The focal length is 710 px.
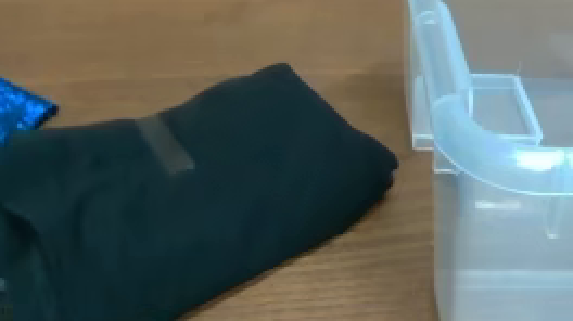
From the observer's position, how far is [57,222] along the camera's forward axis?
1.034 feet

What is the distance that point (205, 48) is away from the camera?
0.517 meters

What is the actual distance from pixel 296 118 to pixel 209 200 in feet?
0.245

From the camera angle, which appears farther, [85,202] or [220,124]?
[220,124]

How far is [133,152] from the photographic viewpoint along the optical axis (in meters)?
0.356

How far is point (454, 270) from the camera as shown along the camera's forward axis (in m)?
0.225

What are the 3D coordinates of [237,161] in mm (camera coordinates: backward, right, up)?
(-357, -23, 0)

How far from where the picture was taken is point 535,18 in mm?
426

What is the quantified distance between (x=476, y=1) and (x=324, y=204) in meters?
0.172

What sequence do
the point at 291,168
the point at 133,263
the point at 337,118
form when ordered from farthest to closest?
the point at 337,118, the point at 291,168, the point at 133,263

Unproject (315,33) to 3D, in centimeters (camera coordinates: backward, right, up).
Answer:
(-53.2, 2.3, 9.7)

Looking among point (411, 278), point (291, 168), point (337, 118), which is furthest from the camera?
point (337, 118)

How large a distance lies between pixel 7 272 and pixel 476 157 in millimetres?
208

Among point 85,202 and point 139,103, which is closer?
point 85,202

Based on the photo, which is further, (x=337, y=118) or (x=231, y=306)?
(x=337, y=118)

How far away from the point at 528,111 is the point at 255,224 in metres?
0.195

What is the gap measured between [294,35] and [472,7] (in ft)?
0.496

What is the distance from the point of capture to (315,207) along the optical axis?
13.65 inches

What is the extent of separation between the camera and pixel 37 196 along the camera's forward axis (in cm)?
32.9

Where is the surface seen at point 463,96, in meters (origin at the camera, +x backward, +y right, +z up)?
(-0.205, 0.052, 0.019)

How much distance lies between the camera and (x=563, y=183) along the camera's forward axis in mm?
183

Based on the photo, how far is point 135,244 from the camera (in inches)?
12.30

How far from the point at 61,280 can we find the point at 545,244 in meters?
0.189
